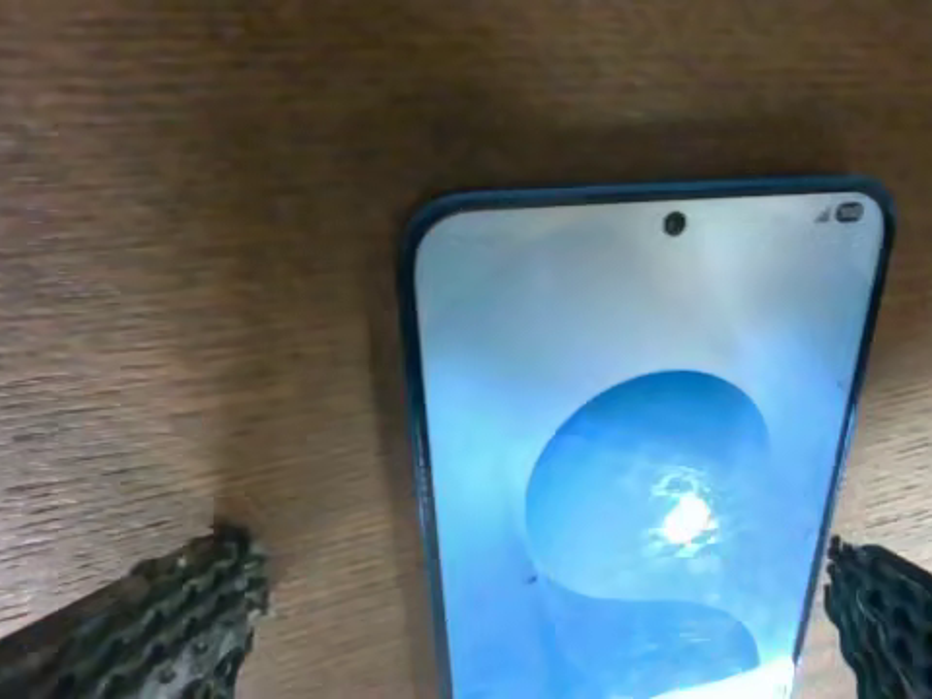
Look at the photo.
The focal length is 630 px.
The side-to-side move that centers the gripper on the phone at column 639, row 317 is 13 mm right.
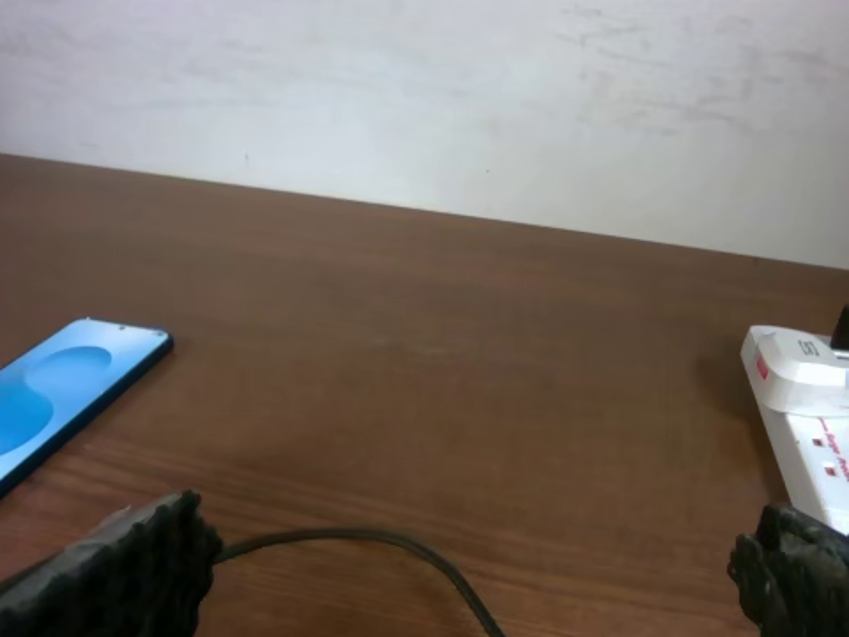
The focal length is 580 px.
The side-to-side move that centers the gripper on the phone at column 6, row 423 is 256 mm left.
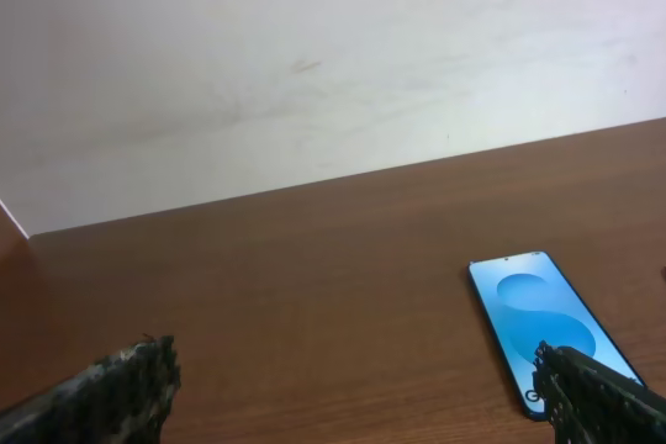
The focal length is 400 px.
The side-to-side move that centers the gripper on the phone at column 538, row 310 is 137 mm right.
